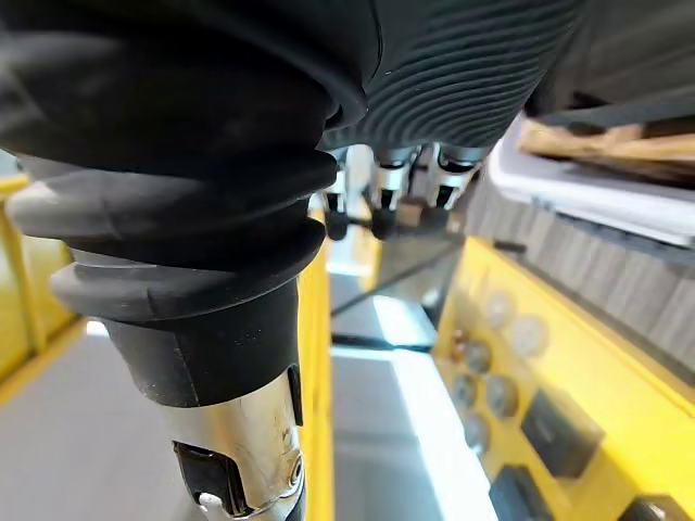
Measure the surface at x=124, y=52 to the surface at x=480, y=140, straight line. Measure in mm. Roughly 88 mm
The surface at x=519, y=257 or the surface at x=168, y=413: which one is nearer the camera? The surface at x=168, y=413
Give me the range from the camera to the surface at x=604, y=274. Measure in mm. Roughly 723 mm
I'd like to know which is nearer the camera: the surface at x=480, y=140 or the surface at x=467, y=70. The surface at x=467, y=70
